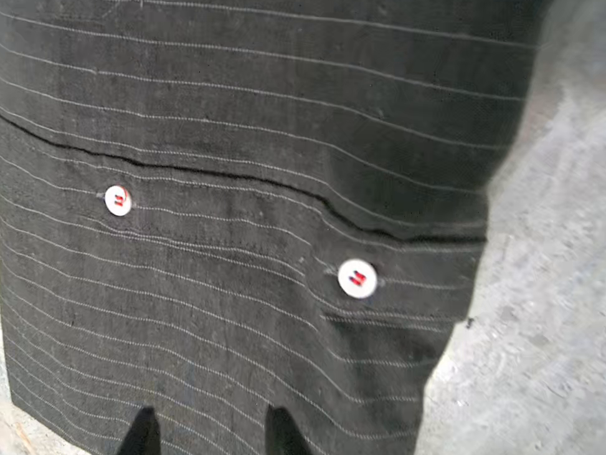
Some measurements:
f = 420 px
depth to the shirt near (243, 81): 15cm
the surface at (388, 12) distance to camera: 13cm
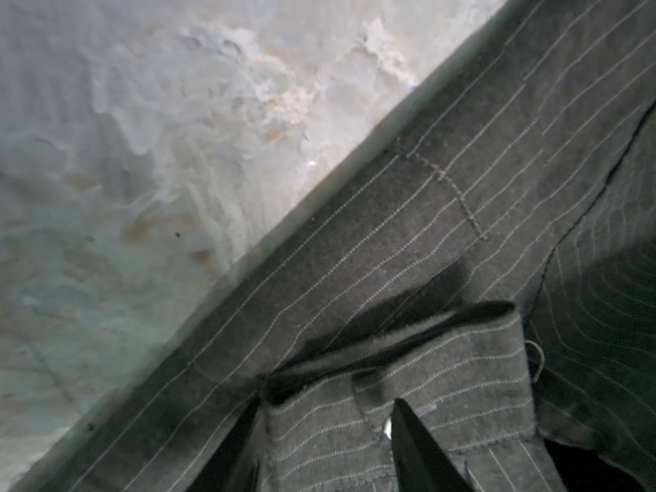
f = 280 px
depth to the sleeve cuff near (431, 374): 10cm
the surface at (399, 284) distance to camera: 10cm
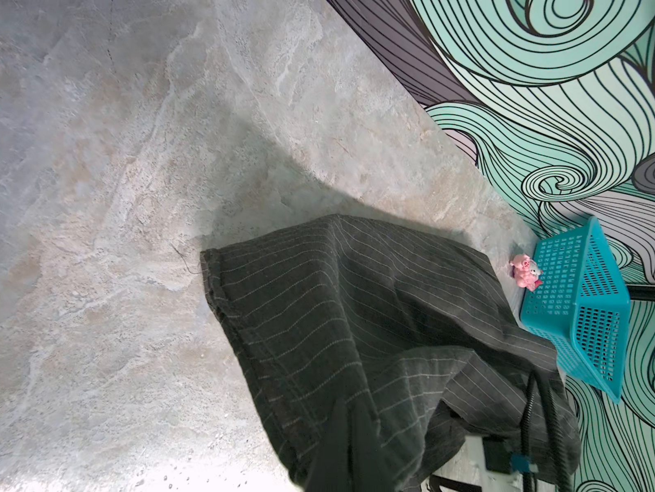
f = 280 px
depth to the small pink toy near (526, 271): 52cm
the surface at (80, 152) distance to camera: 22cm
